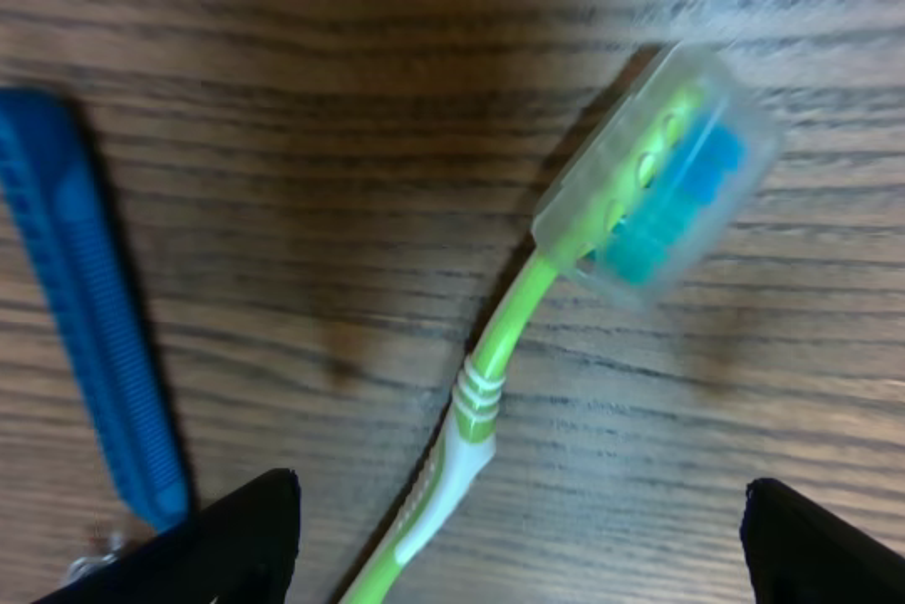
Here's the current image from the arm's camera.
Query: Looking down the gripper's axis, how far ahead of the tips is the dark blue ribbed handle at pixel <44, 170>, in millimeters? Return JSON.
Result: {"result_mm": 14}
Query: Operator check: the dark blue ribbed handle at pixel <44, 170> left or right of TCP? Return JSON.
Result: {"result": "left"}
